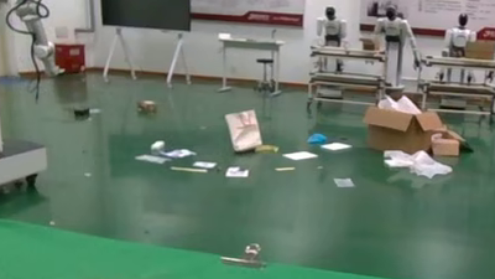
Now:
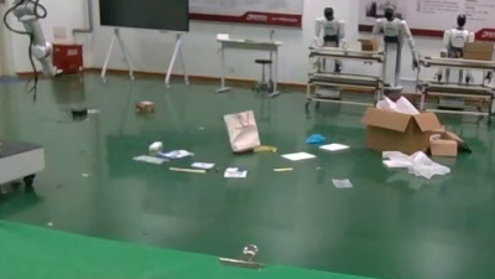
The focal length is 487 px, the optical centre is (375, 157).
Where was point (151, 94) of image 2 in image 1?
[153, 94]
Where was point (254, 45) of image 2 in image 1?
[255, 44]
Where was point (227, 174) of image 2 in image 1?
[228, 173]
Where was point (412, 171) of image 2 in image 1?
[414, 171]
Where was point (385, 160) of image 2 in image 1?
[387, 159]
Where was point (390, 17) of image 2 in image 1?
[391, 17]
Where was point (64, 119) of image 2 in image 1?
[67, 119]
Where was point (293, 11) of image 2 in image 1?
[295, 11]
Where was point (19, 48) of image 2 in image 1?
[21, 48]
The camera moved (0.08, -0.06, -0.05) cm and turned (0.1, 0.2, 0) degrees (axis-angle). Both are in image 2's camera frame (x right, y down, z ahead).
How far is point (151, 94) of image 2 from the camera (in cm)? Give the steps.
Match in image 1: (153, 94)
Lens distortion: small
Corrected for the turn = (153, 94) rotated by (-0.1, -0.2, 0) degrees = (151, 95)
Disparity in y = 95 - 94 = 1 px, too small to triangulate
Depth: about 656.2 cm
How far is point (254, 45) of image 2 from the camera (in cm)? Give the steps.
Match in image 1: (255, 44)
Lens distortion: small
Corrected for the turn = (255, 44) rotated by (-0.1, -0.2, 0) degrees = (253, 45)
Disparity in x = 253 - 254 = -1 px, too small to triangulate
Depth: about 752.3 cm
